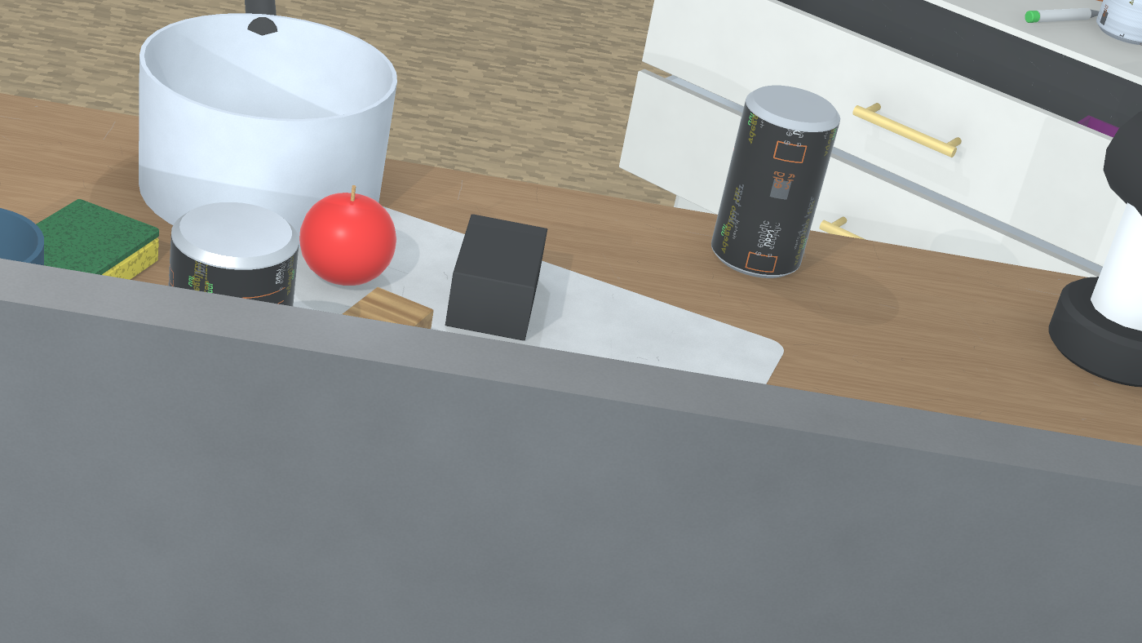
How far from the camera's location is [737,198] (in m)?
1.17

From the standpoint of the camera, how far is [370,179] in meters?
1.14

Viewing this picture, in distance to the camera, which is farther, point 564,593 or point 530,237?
point 530,237

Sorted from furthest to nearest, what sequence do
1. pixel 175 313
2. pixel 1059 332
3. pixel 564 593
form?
pixel 1059 332, pixel 564 593, pixel 175 313

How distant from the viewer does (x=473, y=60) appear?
3.19m

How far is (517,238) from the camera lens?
109.6 cm

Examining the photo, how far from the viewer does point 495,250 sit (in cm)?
107.9

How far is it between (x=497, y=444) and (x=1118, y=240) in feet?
2.60

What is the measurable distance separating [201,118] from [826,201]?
0.91 metres

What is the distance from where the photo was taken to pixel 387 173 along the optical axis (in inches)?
48.47

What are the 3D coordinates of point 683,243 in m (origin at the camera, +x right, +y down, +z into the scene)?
(0.081, -0.056, 1.216)

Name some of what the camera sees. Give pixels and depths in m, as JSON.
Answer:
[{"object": "box", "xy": [496, 277], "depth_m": 1.049}, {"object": "pot", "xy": [263, 84], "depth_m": 1.222}]

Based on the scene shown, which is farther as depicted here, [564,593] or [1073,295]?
[1073,295]

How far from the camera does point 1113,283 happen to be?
114.3cm

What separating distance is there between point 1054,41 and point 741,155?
769 millimetres

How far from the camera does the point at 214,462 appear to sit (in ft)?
1.51

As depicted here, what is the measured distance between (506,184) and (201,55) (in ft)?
0.78

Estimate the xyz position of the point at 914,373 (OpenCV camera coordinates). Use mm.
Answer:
(227, 34, 1116)
